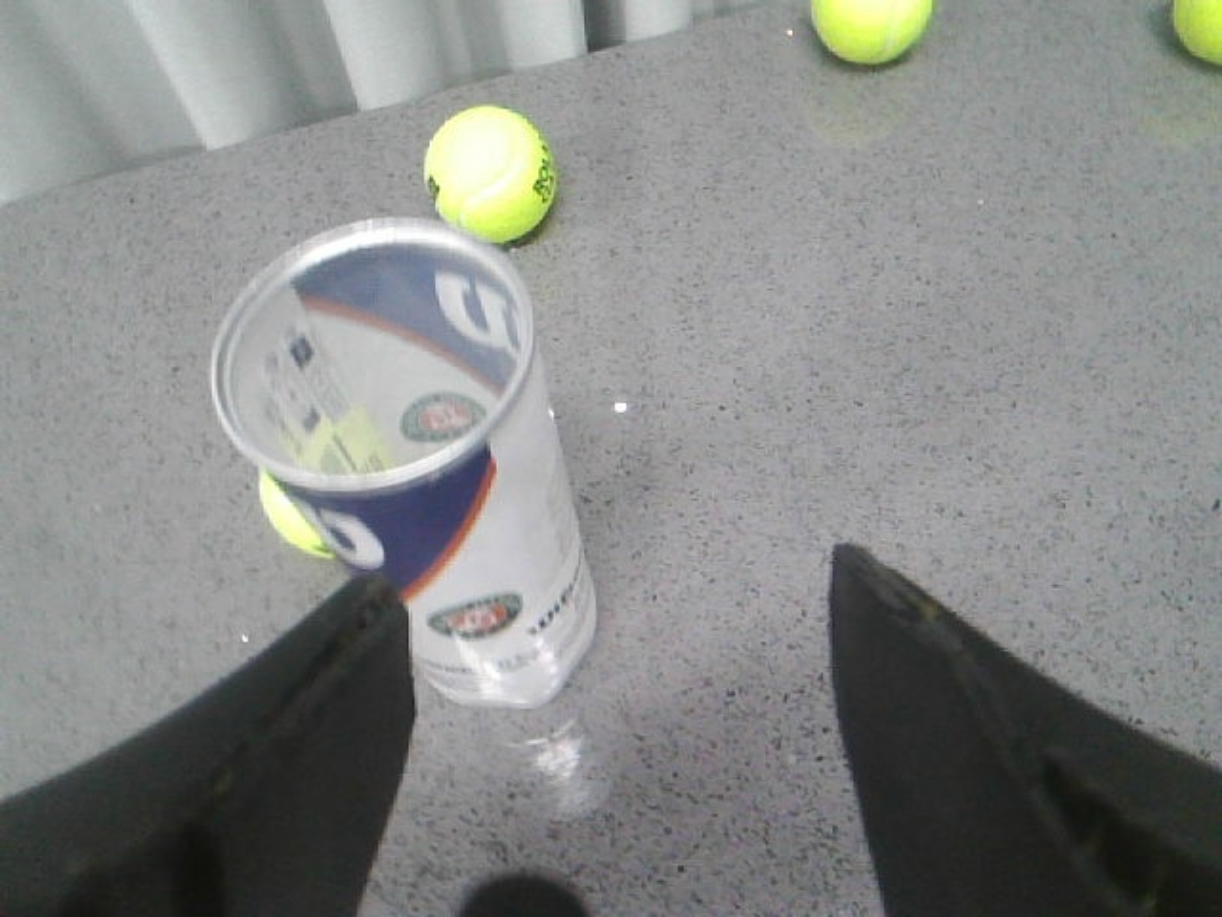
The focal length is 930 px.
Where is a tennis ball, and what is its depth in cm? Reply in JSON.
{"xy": [489, 170], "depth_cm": 46.5}
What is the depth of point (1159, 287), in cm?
46.6
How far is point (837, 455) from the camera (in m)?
0.43
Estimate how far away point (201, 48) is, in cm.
51.8
